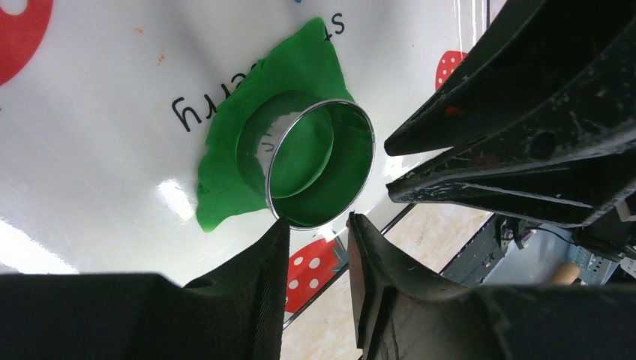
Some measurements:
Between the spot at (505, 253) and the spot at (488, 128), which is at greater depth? The spot at (505, 253) is the farther one.
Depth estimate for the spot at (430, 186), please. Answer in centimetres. Depth: 13.9 cm.
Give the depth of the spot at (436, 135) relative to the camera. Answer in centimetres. Maybe 15.2 cm.
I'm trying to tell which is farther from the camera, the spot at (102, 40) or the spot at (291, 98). Probably the spot at (291, 98).
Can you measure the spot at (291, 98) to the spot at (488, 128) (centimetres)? Around 9.8 cm.
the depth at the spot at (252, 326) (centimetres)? Its depth is about 5.8 cm.
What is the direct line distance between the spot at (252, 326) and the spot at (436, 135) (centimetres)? It's about 12.4 cm.
